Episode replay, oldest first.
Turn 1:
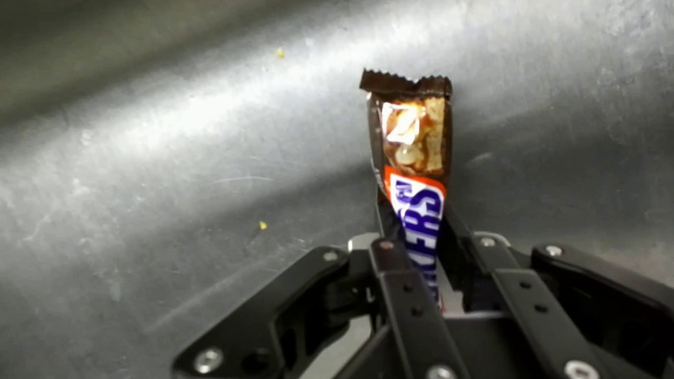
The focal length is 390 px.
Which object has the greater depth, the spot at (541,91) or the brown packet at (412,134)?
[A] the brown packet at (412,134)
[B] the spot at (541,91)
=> [B]
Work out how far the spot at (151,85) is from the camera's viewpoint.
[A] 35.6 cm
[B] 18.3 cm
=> [B]
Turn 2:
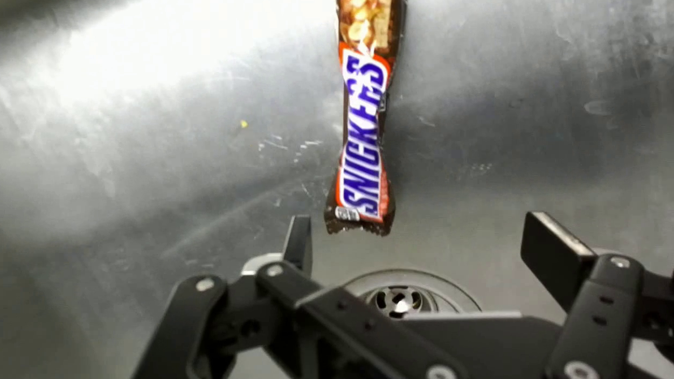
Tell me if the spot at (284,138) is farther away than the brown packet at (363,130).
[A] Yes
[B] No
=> [A]
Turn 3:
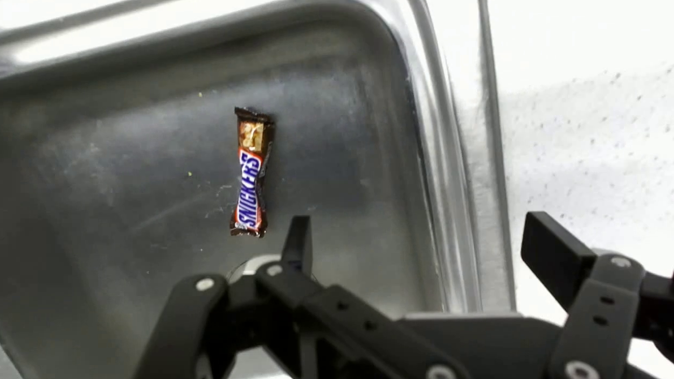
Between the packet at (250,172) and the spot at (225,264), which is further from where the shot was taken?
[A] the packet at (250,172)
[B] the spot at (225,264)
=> [B]
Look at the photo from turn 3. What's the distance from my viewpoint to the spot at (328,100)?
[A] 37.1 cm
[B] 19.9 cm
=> [A]
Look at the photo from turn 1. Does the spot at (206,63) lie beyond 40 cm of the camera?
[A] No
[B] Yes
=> [A]
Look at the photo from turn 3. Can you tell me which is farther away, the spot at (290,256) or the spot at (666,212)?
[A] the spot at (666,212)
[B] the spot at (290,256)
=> [A]
